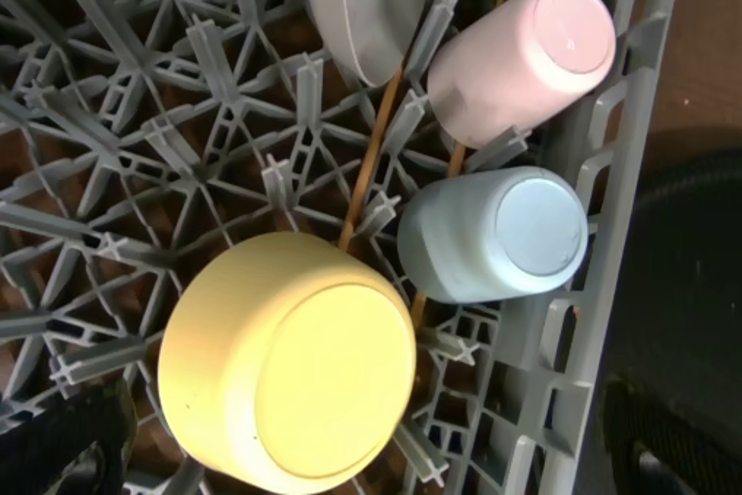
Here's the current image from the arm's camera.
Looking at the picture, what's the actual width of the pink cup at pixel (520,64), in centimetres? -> 6.0
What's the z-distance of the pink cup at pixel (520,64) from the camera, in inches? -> 8.8
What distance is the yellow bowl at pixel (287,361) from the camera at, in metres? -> 0.177
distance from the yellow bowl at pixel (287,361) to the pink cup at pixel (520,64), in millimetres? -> 170
